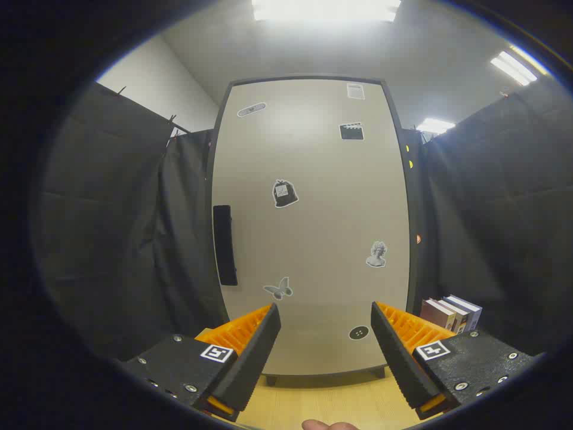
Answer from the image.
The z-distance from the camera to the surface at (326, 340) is 11.4 inches.
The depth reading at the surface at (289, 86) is 13.1 inches.
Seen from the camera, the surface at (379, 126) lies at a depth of 11.9 inches.
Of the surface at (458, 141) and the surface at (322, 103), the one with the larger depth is the surface at (458, 141).
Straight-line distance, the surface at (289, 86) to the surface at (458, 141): 33.4 inches.
